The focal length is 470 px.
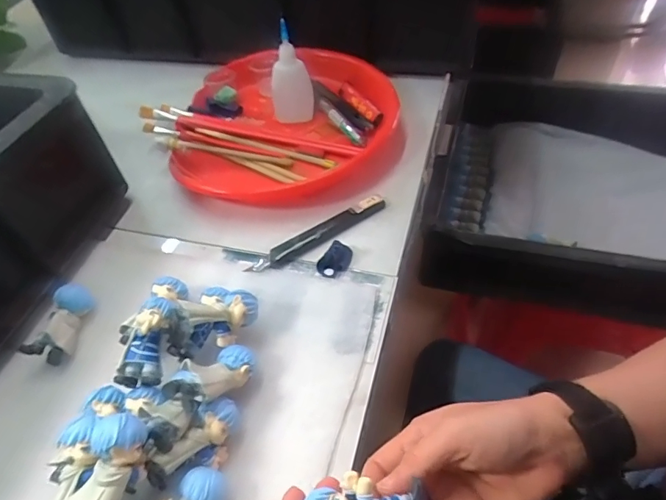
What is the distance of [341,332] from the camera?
0.352m

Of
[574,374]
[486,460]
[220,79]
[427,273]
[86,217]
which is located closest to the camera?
[486,460]

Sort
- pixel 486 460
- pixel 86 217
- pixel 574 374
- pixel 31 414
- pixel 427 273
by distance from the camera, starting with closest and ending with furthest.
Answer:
1. pixel 486 460
2. pixel 31 414
3. pixel 86 217
4. pixel 427 273
5. pixel 574 374

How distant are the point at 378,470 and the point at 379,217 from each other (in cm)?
21.7

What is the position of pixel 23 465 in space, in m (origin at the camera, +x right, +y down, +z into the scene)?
(-0.217, 0.151, 0.328)

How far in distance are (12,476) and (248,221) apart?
25.9cm

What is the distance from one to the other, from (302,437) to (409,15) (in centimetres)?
47.1

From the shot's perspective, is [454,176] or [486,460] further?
[454,176]

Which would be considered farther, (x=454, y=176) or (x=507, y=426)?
(x=454, y=176)

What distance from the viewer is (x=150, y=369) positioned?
30.9 centimetres

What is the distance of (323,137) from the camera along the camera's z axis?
501 millimetres

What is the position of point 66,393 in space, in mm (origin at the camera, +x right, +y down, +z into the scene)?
(-199, 108, 351)

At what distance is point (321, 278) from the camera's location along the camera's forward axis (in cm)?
38.7

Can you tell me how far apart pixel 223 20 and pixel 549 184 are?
553 millimetres

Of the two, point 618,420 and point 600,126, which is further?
point 600,126

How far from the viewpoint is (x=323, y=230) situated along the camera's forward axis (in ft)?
1.354

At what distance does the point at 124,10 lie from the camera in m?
0.601

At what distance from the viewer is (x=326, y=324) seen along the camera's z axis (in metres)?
0.358

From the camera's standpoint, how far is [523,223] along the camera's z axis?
731 mm

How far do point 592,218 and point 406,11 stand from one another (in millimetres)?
455

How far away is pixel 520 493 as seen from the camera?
268 mm

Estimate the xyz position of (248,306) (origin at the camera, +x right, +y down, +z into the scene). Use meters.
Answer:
(-0.060, 0.040, 0.332)

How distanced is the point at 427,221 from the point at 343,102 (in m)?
0.187
